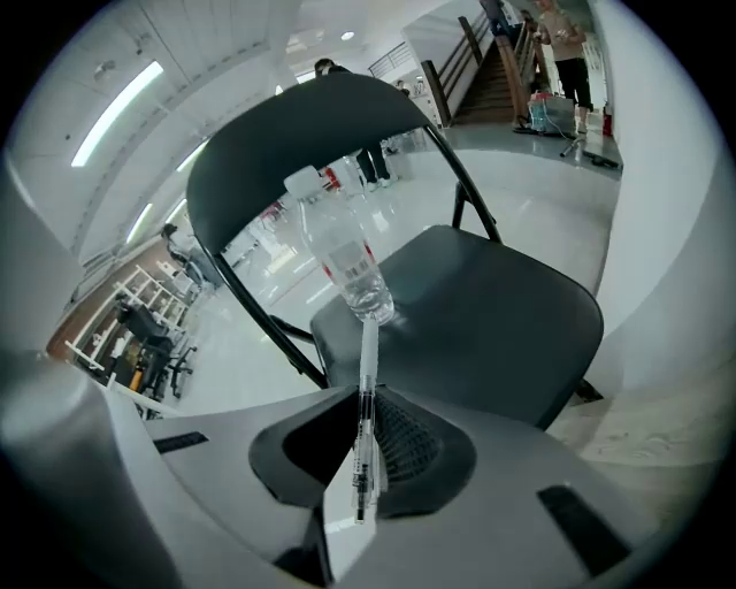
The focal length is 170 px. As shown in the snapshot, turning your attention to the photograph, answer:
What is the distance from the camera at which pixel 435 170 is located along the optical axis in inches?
61.81

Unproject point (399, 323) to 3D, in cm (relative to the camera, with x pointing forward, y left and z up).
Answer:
(26.6, -4.8, -4.1)

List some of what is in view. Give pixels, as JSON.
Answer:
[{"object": "clear pen", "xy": [366, 429]}]

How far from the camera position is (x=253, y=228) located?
9.925 ft

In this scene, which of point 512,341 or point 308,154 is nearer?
point 512,341

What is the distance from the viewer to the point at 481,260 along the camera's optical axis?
27.1 cm

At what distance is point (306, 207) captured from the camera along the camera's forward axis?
151mm

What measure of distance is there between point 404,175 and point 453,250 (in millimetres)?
2298

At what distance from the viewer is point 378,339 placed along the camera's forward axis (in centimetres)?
26.3

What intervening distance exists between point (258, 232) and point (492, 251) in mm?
3975

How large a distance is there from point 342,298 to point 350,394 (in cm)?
28.3

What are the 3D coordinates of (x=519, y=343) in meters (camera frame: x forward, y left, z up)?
(0.170, -0.185, -0.056)

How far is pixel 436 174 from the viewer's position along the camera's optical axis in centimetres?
158.8

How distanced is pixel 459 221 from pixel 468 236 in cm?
6.2

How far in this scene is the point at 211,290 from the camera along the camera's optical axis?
8.990ft

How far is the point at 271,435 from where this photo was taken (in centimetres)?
5.0

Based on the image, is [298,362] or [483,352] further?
[298,362]

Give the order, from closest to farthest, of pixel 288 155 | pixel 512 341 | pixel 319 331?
pixel 512 341 < pixel 288 155 < pixel 319 331
